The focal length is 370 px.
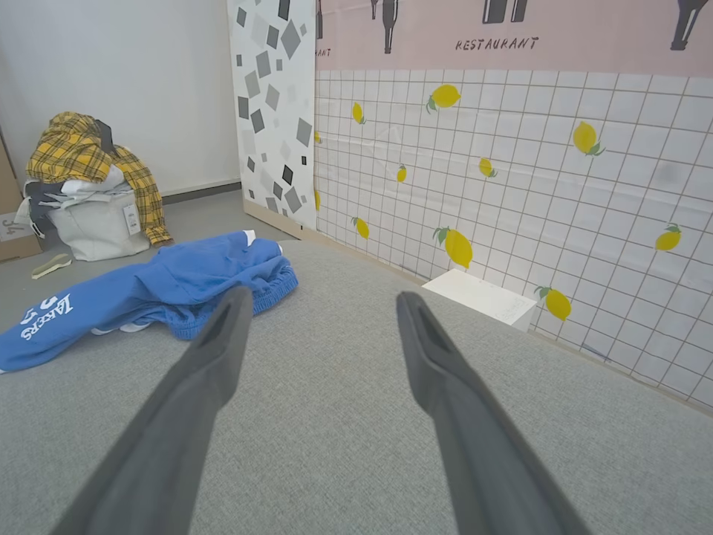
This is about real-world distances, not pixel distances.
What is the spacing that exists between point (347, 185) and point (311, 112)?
270 millimetres

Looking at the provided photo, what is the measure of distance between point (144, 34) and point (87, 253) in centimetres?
99.8

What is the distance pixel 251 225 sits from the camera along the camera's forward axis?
159.9 centimetres

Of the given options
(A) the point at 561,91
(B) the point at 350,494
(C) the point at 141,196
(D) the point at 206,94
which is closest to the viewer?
(B) the point at 350,494

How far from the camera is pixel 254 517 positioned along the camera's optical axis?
22.0 cm

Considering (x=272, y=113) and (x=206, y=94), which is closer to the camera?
(x=272, y=113)

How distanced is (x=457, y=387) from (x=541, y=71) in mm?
845

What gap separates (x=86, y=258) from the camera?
1.281 meters

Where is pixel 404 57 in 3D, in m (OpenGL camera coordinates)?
(0.118, 0.518, -0.919)

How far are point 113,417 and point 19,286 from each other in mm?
1287

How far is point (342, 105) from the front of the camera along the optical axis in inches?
43.36

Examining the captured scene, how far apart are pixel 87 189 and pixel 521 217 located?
1.274m

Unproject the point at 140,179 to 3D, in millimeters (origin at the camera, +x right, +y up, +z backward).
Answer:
(-828, 341, -1322)

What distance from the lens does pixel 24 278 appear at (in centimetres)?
117.9

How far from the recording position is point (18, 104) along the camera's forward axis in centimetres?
126.1

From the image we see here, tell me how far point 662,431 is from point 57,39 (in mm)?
2001

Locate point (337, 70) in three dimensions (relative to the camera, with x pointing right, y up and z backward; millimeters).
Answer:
(-54, 576, -1070)

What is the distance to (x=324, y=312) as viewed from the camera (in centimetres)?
41.8

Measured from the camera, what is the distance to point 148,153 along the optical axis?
5.505 feet

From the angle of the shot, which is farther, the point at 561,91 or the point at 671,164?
the point at 561,91

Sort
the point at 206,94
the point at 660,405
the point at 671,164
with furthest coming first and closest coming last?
the point at 206,94 > the point at 671,164 > the point at 660,405

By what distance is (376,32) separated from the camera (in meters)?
0.945

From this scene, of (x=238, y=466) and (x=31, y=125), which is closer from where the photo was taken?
(x=238, y=466)
